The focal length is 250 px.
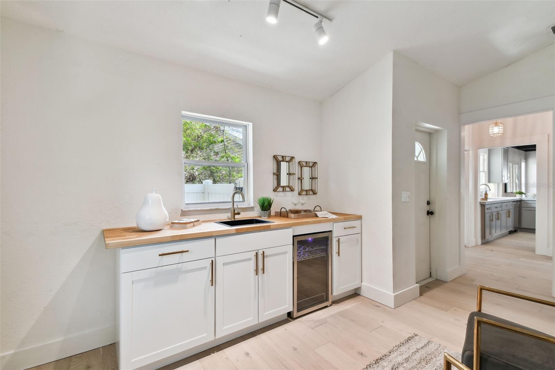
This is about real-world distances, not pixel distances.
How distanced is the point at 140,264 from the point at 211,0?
1957 mm

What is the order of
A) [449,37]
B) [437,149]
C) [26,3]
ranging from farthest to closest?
[437,149]
[449,37]
[26,3]

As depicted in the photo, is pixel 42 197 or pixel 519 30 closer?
pixel 42 197

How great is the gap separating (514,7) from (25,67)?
4.15 metres

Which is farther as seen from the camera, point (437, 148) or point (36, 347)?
point (437, 148)

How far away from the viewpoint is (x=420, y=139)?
3453mm

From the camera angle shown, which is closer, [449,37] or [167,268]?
[167,268]

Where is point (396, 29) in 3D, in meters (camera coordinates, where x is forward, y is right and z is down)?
(2.39, 1.14, -1.49)

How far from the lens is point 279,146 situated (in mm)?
3197

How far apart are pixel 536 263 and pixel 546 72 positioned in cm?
311

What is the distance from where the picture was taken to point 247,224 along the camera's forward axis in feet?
8.59

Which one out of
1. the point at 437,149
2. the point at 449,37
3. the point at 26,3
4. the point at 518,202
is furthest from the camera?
the point at 518,202

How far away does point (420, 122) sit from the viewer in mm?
3090

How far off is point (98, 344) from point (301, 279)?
72.2 inches

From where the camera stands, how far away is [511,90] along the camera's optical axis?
10.8 ft

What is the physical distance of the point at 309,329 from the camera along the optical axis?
7.57ft

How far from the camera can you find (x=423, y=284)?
11.1ft

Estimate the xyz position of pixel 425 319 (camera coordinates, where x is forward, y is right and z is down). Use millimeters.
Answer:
(2480, 1466, 1332)

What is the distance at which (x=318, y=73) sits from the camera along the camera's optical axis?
2.96m

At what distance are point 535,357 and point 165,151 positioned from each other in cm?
284

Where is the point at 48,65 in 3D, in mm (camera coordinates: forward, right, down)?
(1927, -1768, -919)

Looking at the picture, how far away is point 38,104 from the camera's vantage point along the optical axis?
1887mm

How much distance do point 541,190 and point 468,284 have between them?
2.98m
